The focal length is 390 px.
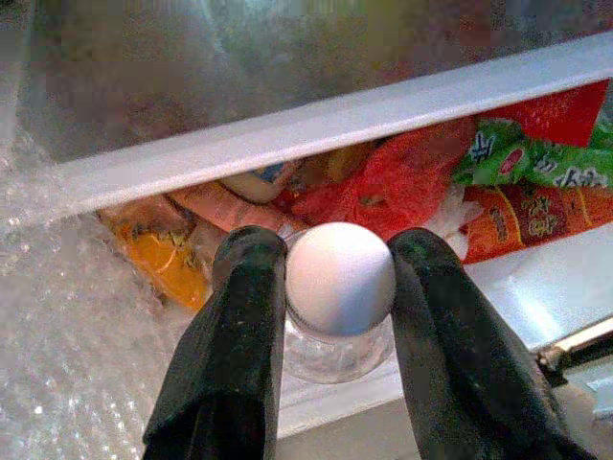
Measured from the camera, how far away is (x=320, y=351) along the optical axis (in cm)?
10.8

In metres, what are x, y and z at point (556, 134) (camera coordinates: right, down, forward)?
(0.207, -0.079, 0.328)

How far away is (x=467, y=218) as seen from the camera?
1.243 feet

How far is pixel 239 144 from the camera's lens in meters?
0.218

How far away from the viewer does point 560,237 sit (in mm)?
411

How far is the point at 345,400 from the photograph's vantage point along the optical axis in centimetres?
58.7

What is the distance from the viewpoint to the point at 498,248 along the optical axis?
402 millimetres

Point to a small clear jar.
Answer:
(336, 345)

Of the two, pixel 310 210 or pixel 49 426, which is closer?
pixel 49 426

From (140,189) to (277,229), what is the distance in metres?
0.187

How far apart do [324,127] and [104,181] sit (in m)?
0.121

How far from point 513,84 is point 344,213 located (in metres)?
0.184

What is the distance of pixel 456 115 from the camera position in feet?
0.789

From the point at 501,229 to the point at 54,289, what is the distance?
15.47 inches

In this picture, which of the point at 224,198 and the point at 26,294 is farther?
the point at 224,198

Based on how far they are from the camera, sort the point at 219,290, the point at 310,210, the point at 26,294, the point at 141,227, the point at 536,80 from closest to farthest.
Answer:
the point at 219,290 → the point at 26,294 → the point at 536,80 → the point at 141,227 → the point at 310,210

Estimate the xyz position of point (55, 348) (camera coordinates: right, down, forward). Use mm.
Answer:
(-86, 41, 130)

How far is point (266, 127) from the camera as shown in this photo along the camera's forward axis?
0.738 ft
